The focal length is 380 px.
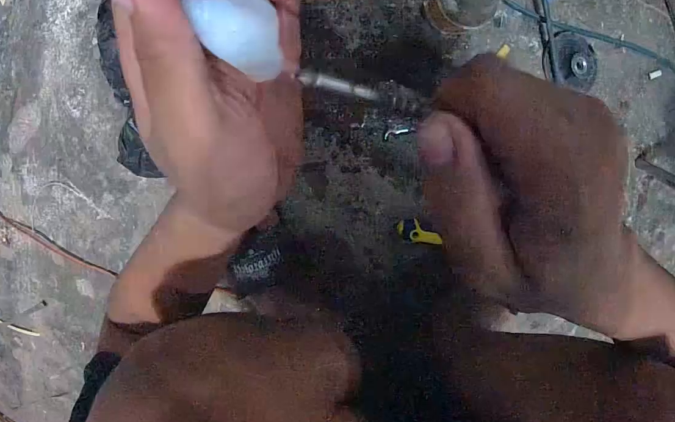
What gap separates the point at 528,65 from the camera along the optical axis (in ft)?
1.356

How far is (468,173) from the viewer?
106 mm

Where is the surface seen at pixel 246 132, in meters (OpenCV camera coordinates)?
(-0.030, -0.026, 0.119)

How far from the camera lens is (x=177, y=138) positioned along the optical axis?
10.7 centimetres

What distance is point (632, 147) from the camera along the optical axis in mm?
434

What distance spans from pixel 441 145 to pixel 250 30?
2.58 inches

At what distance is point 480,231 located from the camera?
112 millimetres

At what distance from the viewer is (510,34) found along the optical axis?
40.2 cm

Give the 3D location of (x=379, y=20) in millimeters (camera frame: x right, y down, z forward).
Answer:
(56, -226, 408)

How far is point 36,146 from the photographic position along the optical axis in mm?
480

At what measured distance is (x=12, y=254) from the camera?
550 mm

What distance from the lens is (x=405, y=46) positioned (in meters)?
0.417

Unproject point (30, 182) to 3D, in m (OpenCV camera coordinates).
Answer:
(-0.541, -0.047, 0.500)
